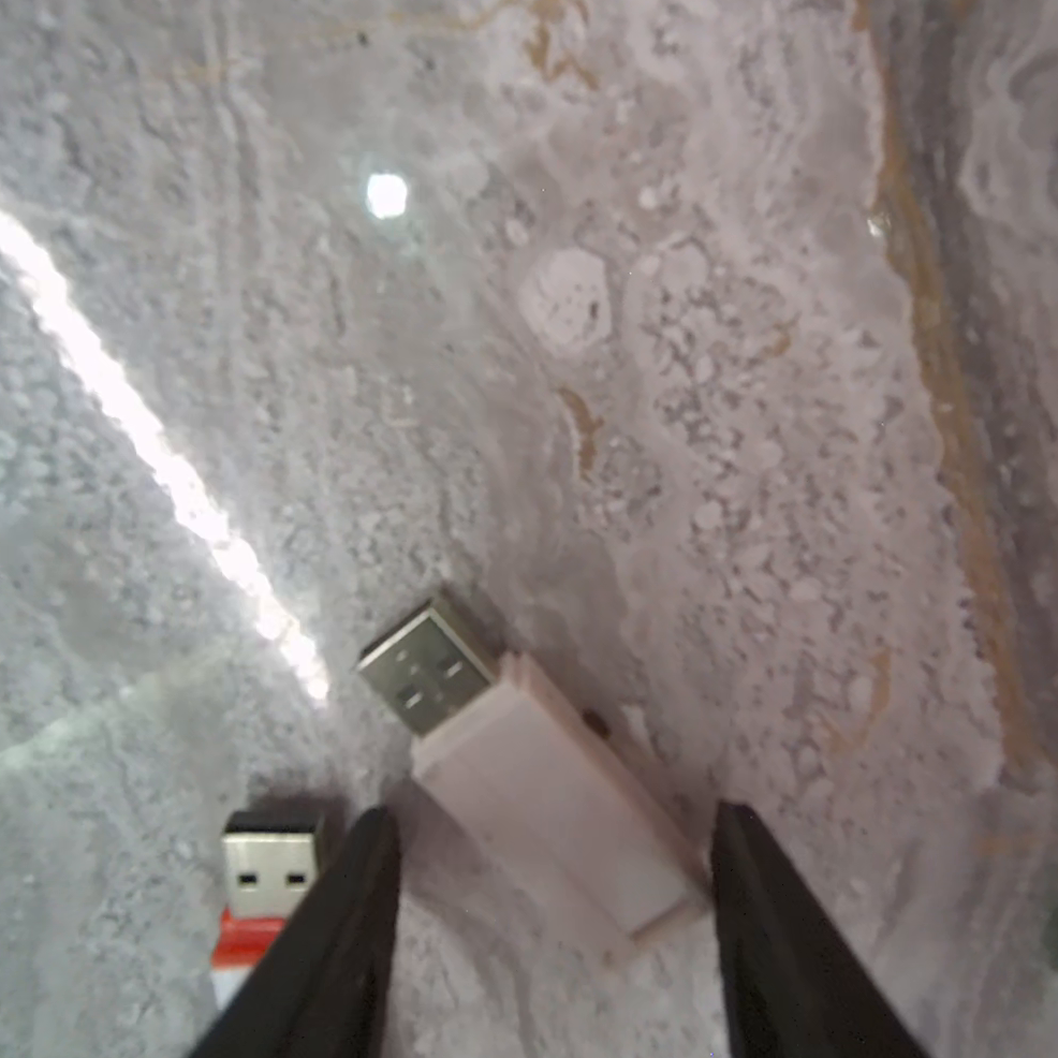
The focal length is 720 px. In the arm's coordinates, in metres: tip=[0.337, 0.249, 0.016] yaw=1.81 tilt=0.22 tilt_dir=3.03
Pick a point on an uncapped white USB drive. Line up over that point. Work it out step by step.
Uncapped white USB drive: at (523, 766)
Going straight down, the gripper lands at: (553, 851)
Error right in the picture ≈ -0.004 m
Error up in the picture ≈ 0.016 m
Picture right, in the arm's axes = (cos(yaw), sin(yaw)) = (cos(1.81), sin(1.81)) = (-0.237, 0.972)
Picture up, in the arm's axes = (-sin(yaw), cos(yaw)) = (-0.972, -0.237)
Move = error right × picture right + error up × picture up = -0.004 × (-0.237, 0.972) + 0.016 × (-0.972, -0.237) = (-0.015, -0.008) m
Goal = tip + move = (0.337, 0.249) + (-0.015, -0.008) = (0.322, 0.241) m
Length of the move = √((-0.015)² + (-0.008)²) = 0.017 m
Lined up before moving (within 0.02 m)? 0.017 < 0.02, so yes
